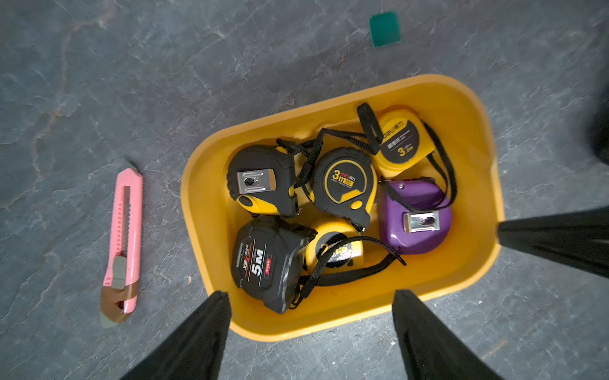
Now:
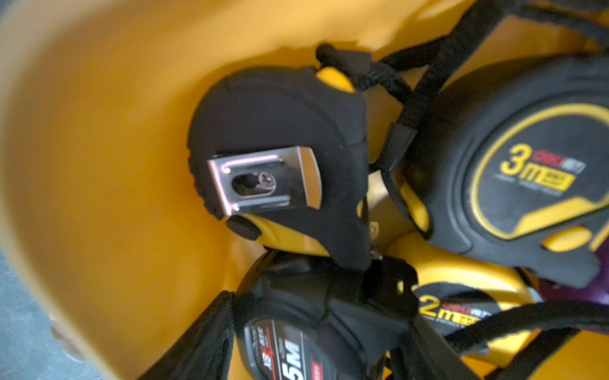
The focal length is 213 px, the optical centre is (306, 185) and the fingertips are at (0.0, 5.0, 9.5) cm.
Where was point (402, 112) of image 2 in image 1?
[307, 160]
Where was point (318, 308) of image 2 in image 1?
[273, 232]
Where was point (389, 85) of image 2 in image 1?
[303, 152]
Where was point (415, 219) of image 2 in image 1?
[311, 198]
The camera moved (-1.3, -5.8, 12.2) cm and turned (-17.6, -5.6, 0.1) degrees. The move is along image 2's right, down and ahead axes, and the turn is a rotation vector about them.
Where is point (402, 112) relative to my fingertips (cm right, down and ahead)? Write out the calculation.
Match in image 1: (307, 160)
Lens distortion: small
With the camera's turn undone = (307, 160) rotated by (17.6, 5.6, -0.1) degrees = (329, 88)
Shift in x = 329 - 402 = -73 px
Pixels from centre = 329 - 306 = 23 px
Depth = (focal length * move right - pixels from centre * move ahead) / shift = (213 * (-1.3) - 23 * 12.2) / (-73) = (-276.9 - 280.6) / (-73) = -557.5 / (-73) = 7.6 cm
Right of the camera: about 3.5 cm
Down from the camera: about -2.4 cm
Offset = (right, down, depth) - fingertips = (3.5, -2.4, 7.6) - (0.0, 5.0, 9.5) = (3.5, -7.4, -1.9) cm
Between the fingers? no
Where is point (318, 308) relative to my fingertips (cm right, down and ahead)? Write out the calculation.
Match in image 1: (273, 232)
Lens distortion: small
With the camera's turn undone = (273, 232) rotated by (17.6, 5.6, -0.1) degrees = (295, 166)
Shift in y = 166 - 308 = -142 px
Pixels from centre = 166 - 185 = -19 px
Depth = (focal length * move down - pixels from centre * move ahead) / shift = (213 * (-5.8) - (-19) * 12.2) / (-142) = (-1235.4 - (-231.8)) / (-142) = -1003.6 / (-142) = 7.1 cm
Right of the camera: about 0.4 cm
Down from the camera: about 3.8 cm
Offset = (right, down, depth) - fingertips = (0.4, 3.8, 7.1) - (0.0, 5.0, 9.5) = (0.4, -1.2, -2.4) cm
Between the fingers? no
